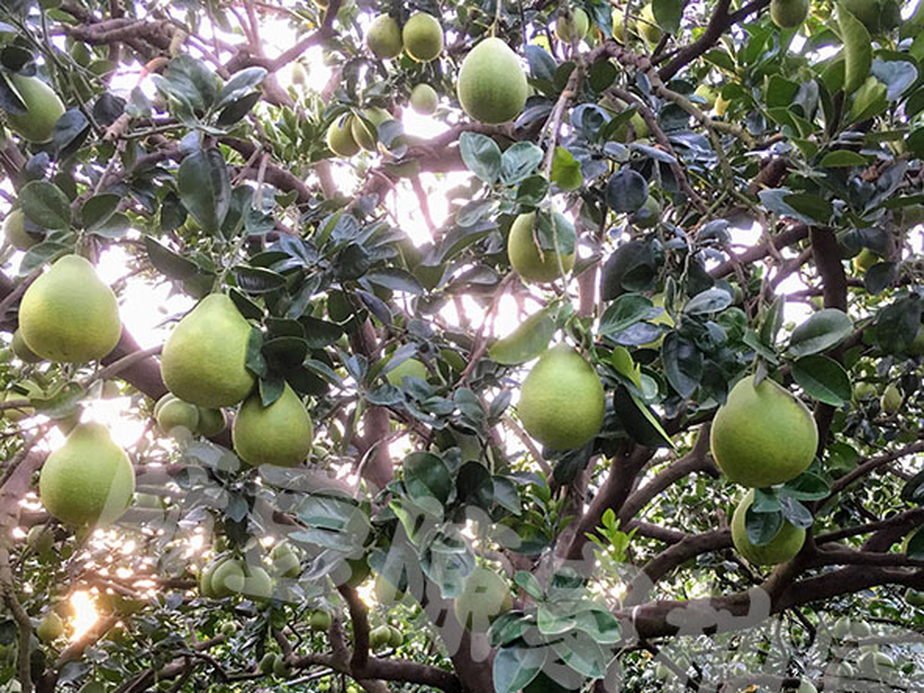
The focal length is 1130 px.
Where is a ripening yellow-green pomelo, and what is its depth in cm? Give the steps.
Position in the image: (762, 435)
Edges: (727, 401), (802, 471)
Span in the image = √((802 − 727)² + (471 − 401)²) = 103 px
Real span ≈ 14.0 cm
Distance = focal length × real span ÷ span in the image = 1130 × 14.0 ÷ 103 = 153.6 cm
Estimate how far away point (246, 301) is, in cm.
152.4
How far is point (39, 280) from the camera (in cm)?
148.4
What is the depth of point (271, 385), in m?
1.54
